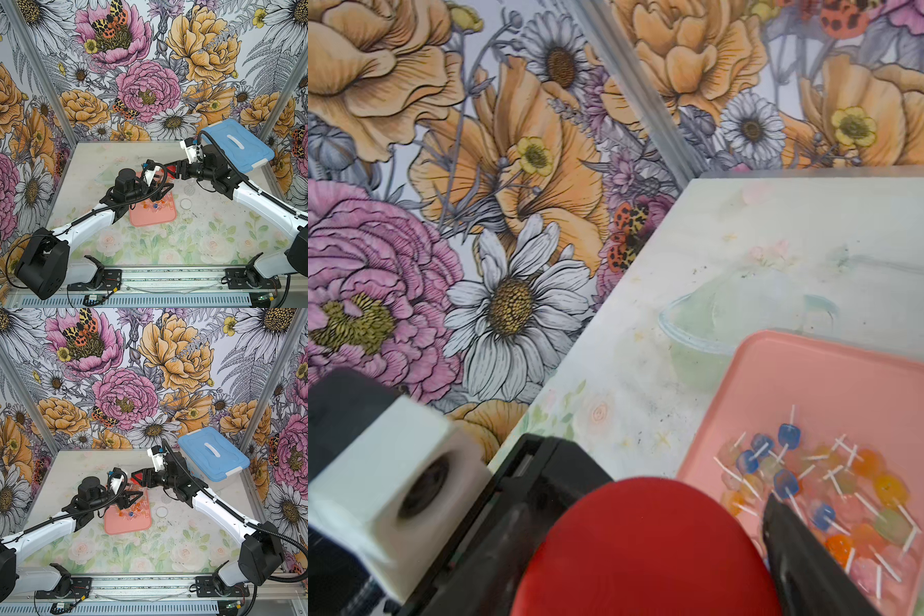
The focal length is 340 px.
Along the direction of approach, how far does the pale green bowl @ (712, 320) lie ahead of the tips?
A: 9.2 inches
B: 5.5 inches
C: 3.3 inches
D: 15.3 inches
Answer: D
quick check: the pale green bowl @ (712, 320) left or right of the tool tip
A: right
B: left
Answer: A
